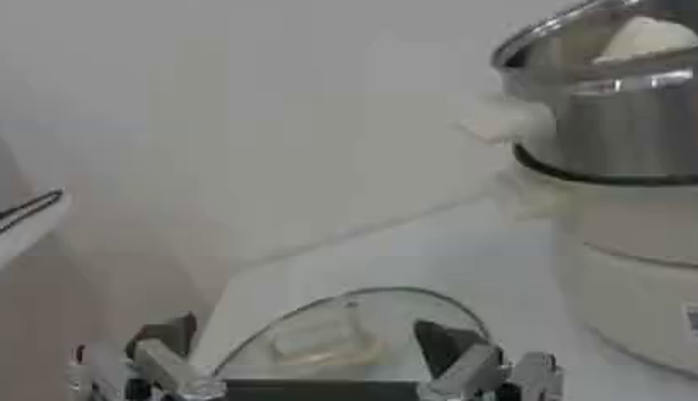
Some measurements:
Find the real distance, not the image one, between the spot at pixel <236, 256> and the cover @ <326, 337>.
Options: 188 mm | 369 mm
369 mm
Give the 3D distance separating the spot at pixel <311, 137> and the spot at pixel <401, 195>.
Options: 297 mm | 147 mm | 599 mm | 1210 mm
147 mm
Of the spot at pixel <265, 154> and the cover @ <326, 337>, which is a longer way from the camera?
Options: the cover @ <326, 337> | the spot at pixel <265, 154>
the spot at pixel <265, 154>
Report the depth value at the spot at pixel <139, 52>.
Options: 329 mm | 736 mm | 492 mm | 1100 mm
736 mm
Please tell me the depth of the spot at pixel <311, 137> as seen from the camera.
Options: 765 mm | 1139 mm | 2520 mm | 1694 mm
765 mm
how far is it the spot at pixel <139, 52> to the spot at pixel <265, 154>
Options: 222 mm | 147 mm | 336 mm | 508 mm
222 mm
